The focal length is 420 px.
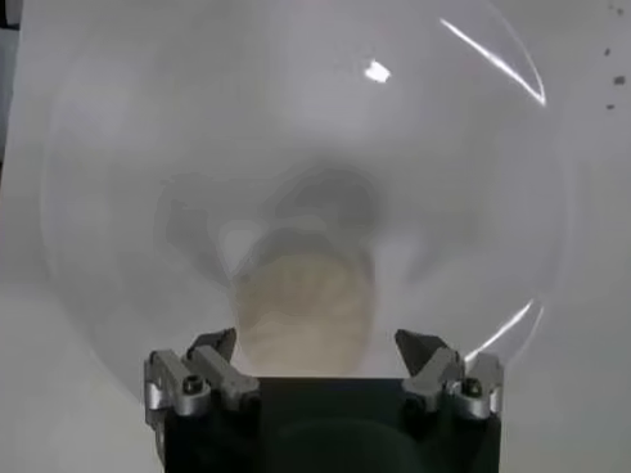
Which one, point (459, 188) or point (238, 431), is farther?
point (459, 188)

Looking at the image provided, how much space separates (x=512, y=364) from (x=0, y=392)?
32.6 cm

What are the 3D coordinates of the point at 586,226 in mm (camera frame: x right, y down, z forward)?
(189, -7, 300)

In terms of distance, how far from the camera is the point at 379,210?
27.8 centimetres

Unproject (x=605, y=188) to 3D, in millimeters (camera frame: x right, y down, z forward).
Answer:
(204, -34, 303)

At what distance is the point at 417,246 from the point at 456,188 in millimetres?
47

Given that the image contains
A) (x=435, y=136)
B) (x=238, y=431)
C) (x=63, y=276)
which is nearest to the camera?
(x=238, y=431)

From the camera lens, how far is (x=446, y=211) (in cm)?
28.3

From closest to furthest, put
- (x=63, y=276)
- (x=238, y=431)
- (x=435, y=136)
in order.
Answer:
(x=238, y=431), (x=63, y=276), (x=435, y=136)

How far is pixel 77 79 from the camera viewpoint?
0.237 meters

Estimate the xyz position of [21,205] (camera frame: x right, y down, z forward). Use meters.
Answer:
(-0.182, -0.019, 0.250)

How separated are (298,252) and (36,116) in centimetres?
18.5

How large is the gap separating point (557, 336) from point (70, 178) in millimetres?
331

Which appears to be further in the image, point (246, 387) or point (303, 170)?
point (303, 170)

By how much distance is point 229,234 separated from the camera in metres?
0.265

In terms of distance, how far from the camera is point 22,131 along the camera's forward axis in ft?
0.829

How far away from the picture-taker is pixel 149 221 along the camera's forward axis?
256mm

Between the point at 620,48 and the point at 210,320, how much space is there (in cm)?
34.2

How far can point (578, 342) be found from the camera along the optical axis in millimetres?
296

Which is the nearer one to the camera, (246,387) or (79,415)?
(246,387)

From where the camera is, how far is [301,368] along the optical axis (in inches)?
10.28

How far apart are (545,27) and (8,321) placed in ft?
1.328

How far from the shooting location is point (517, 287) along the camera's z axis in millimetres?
288
